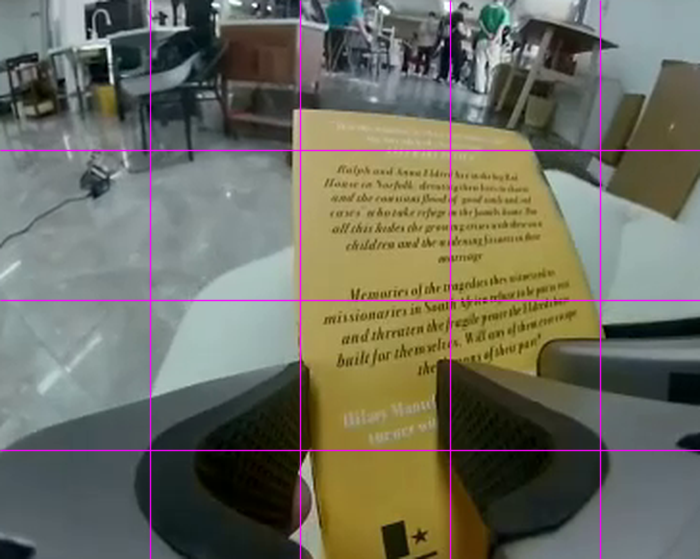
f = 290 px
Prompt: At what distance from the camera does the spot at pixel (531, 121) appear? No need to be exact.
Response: Looks like 2081 mm.

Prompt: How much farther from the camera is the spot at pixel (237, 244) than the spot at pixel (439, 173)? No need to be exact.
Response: Something like 846 mm.

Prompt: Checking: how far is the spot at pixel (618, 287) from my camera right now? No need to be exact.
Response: Somewhere near 333 mm.

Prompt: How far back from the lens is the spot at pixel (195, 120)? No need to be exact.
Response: 1970 mm or so.

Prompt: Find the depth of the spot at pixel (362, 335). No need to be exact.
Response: It's 106 mm away.

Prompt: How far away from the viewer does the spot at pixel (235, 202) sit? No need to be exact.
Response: The spot at pixel (235, 202) sits about 1182 mm away.

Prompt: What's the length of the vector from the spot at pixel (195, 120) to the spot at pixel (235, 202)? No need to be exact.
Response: Looks like 1434 mm.

